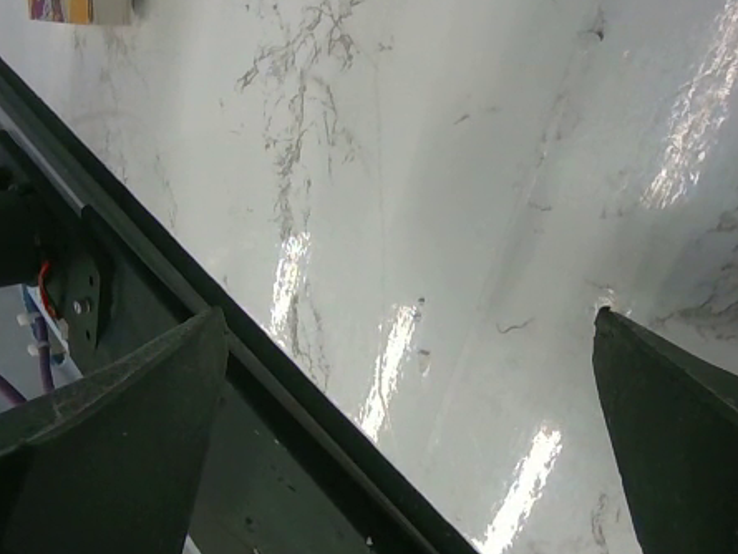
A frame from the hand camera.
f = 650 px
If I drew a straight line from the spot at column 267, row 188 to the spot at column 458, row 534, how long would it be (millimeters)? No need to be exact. 147
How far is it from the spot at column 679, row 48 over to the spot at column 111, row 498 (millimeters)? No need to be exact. 138
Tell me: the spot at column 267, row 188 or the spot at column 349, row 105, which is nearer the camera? spot at column 349, row 105
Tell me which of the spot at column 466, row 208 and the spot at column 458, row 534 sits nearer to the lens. spot at column 466, row 208
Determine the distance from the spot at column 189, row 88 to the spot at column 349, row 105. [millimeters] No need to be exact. 108
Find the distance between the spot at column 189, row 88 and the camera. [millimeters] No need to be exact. 291
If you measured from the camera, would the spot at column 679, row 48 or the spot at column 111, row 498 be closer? spot at column 111, row 498
